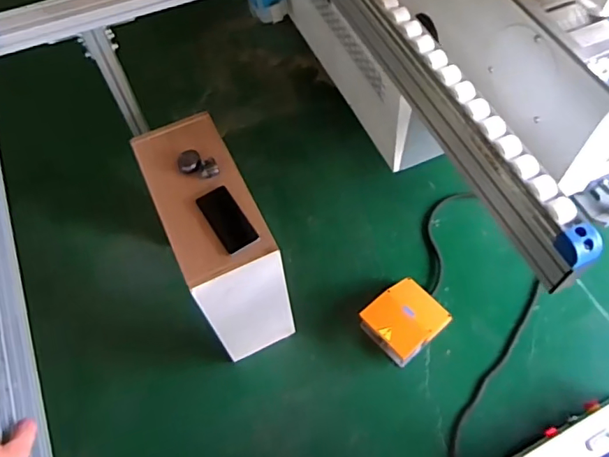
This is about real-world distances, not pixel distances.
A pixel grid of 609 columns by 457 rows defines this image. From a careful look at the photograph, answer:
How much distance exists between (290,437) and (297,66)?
1.378 meters

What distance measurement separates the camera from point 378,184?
1.637 meters

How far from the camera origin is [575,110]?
831mm

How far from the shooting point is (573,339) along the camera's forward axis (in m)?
1.454

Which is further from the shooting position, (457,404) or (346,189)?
(346,189)

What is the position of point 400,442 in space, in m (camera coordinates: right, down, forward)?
(0.256, 0.570, 1.346)

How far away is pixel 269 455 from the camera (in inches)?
54.40

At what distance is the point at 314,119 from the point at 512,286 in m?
0.818

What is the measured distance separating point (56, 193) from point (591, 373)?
161.7 cm

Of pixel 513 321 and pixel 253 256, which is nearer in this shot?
pixel 253 256

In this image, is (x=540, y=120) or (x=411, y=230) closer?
(x=540, y=120)

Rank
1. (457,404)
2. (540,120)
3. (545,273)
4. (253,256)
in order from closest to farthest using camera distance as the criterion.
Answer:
(545,273), (540,120), (253,256), (457,404)

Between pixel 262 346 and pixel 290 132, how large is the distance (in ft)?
2.272

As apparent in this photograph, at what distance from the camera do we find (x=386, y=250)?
62.41 inches

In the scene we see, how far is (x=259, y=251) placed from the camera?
3.442ft

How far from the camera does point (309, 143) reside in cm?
166.9

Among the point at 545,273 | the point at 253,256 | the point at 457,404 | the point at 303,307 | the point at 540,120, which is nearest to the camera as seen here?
the point at 545,273

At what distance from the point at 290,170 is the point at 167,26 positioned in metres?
0.772

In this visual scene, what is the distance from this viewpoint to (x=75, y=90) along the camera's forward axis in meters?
1.452

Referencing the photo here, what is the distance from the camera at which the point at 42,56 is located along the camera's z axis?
54.17 inches

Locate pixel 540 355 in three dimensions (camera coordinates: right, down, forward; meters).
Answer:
(0.670, 0.360, 1.427)

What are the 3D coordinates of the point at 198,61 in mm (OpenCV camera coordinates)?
(-414, -653, 2004)

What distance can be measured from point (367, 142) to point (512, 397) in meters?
0.880
